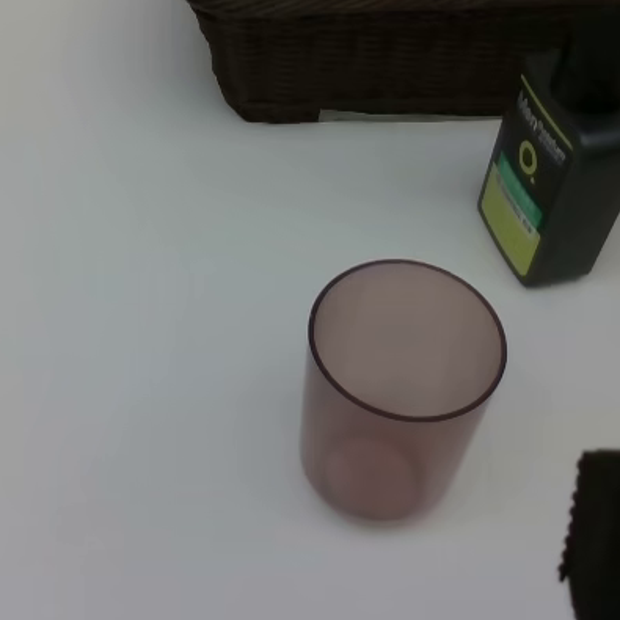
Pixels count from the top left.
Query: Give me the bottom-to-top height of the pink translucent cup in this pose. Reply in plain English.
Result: As it sits, the pink translucent cup is 0.090 meters tall.
